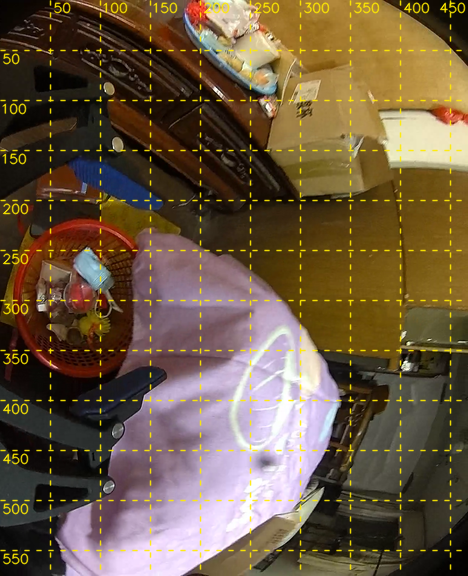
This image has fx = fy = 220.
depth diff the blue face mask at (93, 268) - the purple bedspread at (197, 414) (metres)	0.103
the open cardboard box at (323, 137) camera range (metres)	0.315
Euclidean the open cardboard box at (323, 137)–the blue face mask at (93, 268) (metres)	0.461
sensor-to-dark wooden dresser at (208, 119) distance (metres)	0.357
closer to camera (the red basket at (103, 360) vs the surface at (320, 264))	red basket at (103, 360)
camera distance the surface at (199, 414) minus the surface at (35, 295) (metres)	-0.083
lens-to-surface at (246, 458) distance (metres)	0.214
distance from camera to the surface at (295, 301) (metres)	0.528
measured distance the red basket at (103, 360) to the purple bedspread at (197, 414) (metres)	0.179
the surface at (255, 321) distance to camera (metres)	0.231
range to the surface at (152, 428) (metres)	0.174
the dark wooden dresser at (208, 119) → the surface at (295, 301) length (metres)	0.465
